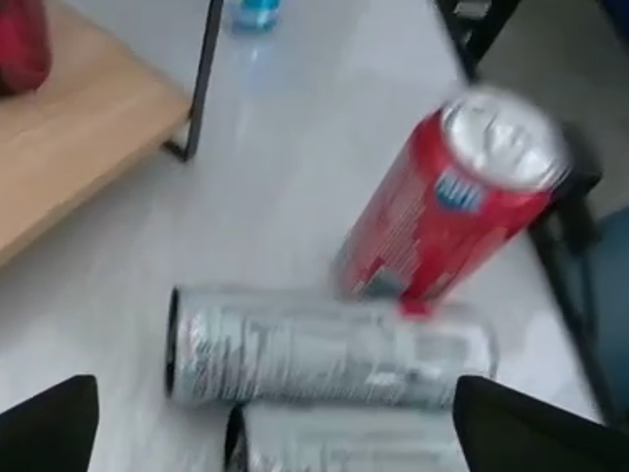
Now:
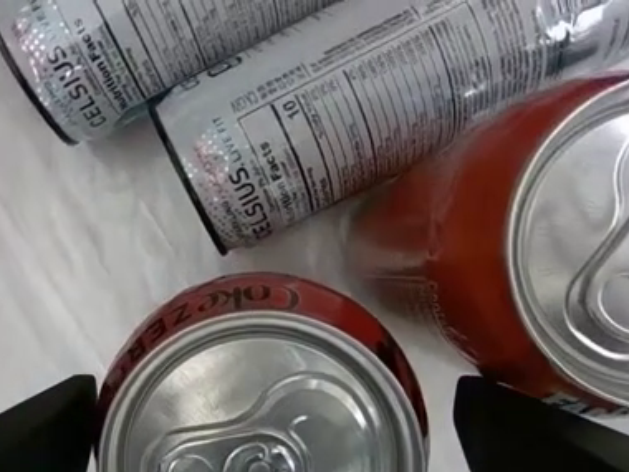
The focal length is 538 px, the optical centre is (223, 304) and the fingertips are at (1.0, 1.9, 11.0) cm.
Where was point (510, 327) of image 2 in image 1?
out of view
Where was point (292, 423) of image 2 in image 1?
out of view
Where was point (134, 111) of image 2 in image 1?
[221, 401]
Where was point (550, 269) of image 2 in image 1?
out of view
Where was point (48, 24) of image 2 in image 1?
[210, 329]
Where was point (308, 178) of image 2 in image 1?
out of view
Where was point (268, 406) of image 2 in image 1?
out of view
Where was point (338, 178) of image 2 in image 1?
out of view
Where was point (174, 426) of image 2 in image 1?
out of view
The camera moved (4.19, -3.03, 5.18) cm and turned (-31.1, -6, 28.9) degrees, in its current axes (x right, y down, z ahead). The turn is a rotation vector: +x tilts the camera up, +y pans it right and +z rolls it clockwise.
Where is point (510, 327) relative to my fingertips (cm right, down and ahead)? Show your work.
Same point in image 1: out of view, so can't triangulate
Estimated depth ~ 9.5 cm
Right of the camera = (x - centre x) * depth / focal length = (510 - 223) * 9.5 / 538 = 5.1 cm
Down from the camera = (y - centre y) * depth / focal length = (327 - 304) * 9.5 / 538 = 0.4 cm
Offset = (right, down, depth) - fingertips = (5.1, 0.4, 9.5) - (1.0, 1.9, 11.0) = (4.1, -1.5, -1.5) cm
Between the fingers? no
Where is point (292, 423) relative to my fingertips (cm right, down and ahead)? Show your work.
Same point in image 1: out of view, so can't triangulate
Estimated depth ~ 9.0 cm
Right of the camera = (x - centre x) * depth / focal length = (292 - 223) * 9.0 / 538 = 1.2 cm
Down from the camera = (y - centre y) * depth / focal length = (423 - 304) * 9.0 / 538 = 2.0 cm
Offset = (right, down, depth) - fingertips = (1.2, 2.0, 9.0) - (1.0, 1.9, 11.0) = (0.2, 0.1, -2.0) cm
Between the fingers? yes
